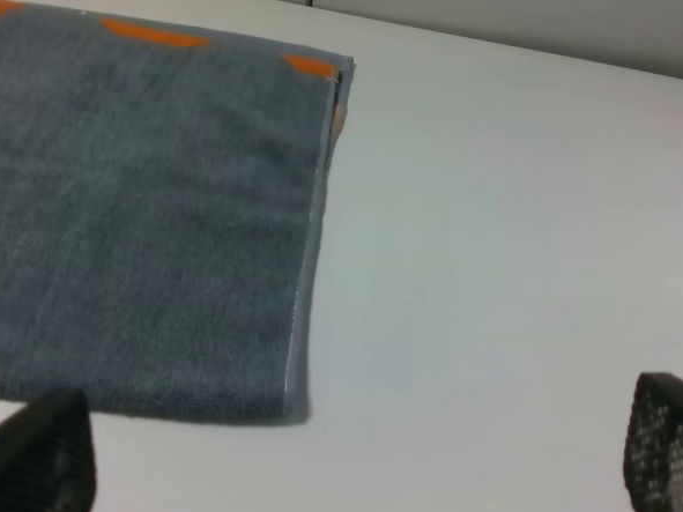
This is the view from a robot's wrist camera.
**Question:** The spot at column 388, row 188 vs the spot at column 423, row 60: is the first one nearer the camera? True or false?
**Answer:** True

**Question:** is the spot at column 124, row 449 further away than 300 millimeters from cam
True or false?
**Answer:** True

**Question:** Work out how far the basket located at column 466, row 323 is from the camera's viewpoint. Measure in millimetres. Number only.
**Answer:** Not found

